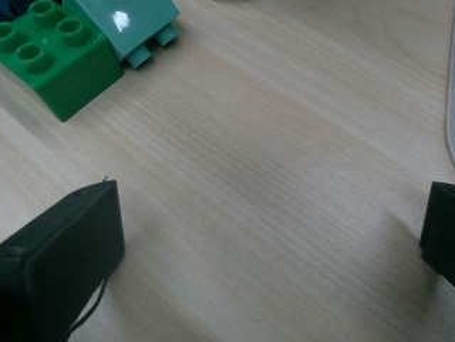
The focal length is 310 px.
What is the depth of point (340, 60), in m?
0.133
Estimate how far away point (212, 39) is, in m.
0.139
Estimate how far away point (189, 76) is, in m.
0.129
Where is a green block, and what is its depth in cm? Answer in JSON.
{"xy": [54, 52], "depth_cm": 10.8}
